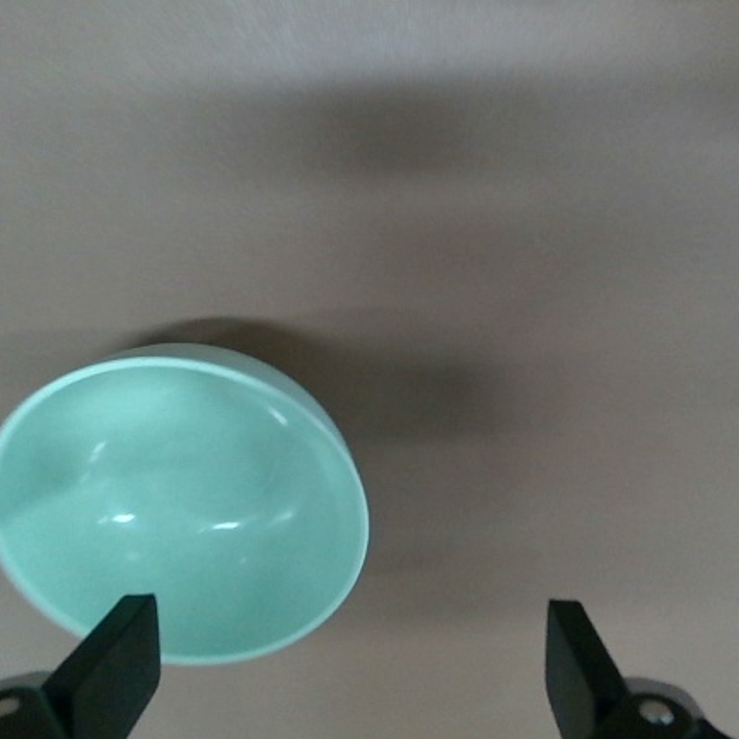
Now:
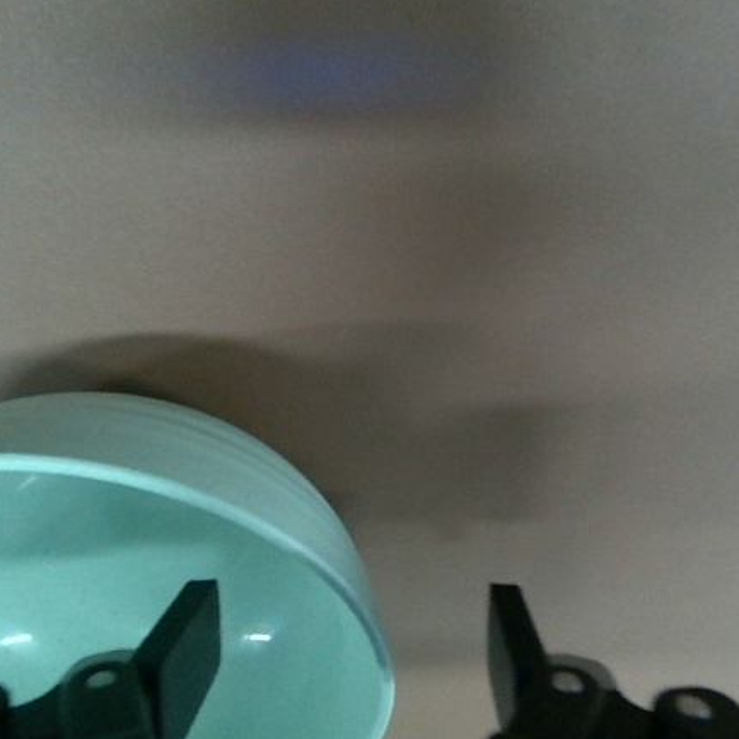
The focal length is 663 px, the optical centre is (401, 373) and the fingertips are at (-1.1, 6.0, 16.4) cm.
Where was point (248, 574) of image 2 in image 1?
[282, 467]
